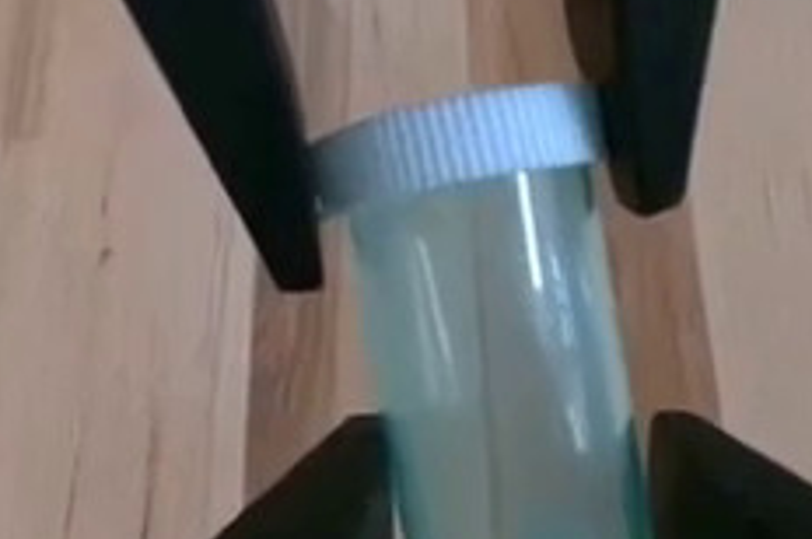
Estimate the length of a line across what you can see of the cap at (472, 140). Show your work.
Physical size ≈ 2.5 cm
Opposite edges: (316, 172), (594, 116)
Size in pixels = sqrt((594 - 316)^2 + (172 - 116)^2) = 284 px
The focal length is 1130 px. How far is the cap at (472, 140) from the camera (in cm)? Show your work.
Distance = focal length * physical size / size in pixels = 1130 * 2.5 / 284 = 9.9 cm
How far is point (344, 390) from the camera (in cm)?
20.8
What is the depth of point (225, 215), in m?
0.225
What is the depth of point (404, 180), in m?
0.095
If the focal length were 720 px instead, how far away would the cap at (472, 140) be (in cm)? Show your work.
Distance = focal length * physical size / size in pixels = 720 * 2.5 / 284 = 6.3 cm
